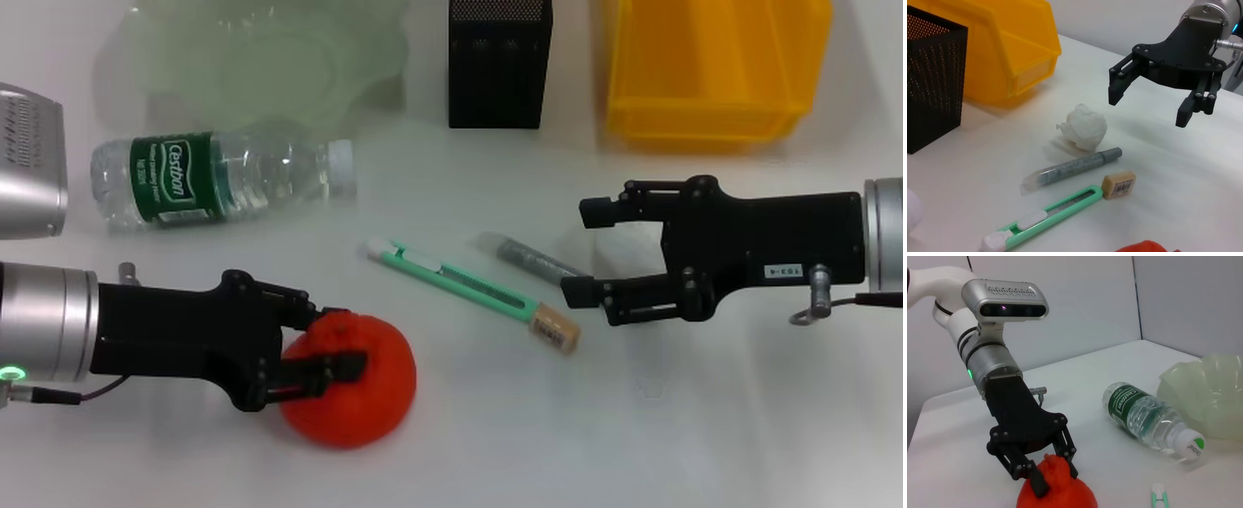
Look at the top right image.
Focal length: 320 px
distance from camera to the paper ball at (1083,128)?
34.8 cm
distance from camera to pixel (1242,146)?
50.0 cm
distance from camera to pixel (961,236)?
23.8 cm
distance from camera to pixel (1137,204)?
31.8 cm
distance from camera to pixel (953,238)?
23.5 cm
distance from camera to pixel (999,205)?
27.3 cm
